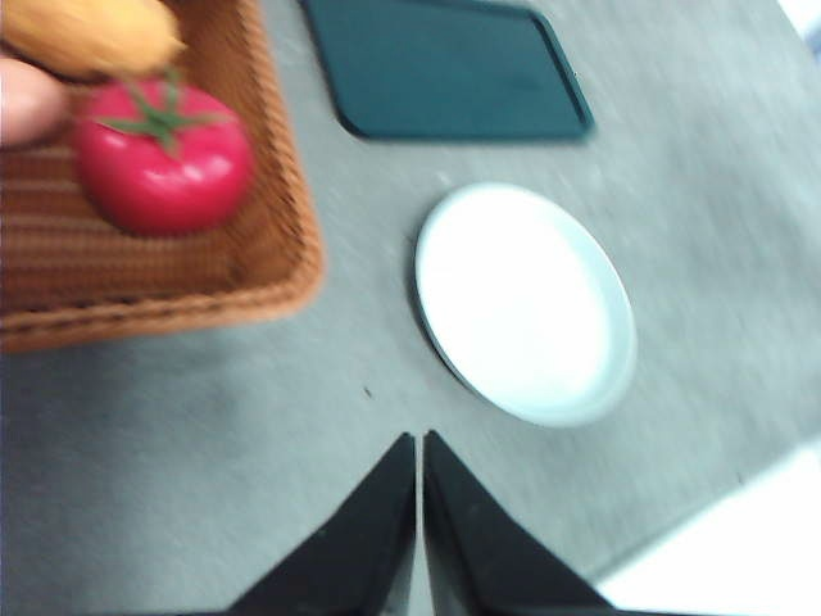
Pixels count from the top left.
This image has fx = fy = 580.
Test item: indicate whether the red tomato is located left or right of the gripper.
left
How far must the end effector travel sideways and vertically to aim directly at the orange fruit, in mm?
left 167 millimetres / up 99 millimetres
Which would be closer to the fingertips, the white plate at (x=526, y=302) or the dark flat tray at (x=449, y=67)?
the white plate
